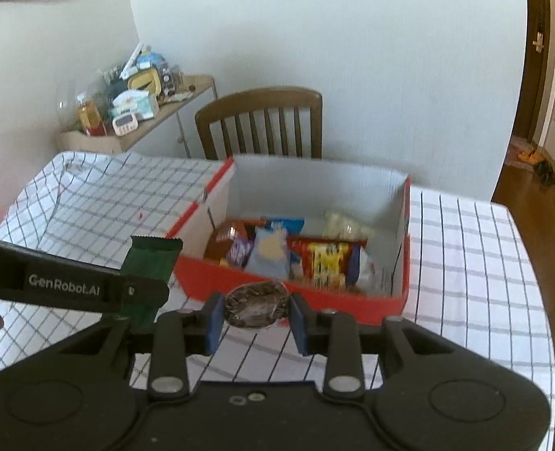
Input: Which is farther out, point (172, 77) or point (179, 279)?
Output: Point (172, 77).
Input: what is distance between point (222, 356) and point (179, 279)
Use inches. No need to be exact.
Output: 5 inches.
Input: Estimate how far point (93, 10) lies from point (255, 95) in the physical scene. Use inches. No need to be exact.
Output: 31 inches.
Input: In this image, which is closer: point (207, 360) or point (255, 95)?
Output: Point (207, 360).
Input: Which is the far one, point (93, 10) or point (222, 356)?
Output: Point (93, 10).
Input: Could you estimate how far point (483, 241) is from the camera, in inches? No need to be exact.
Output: 17 inches.
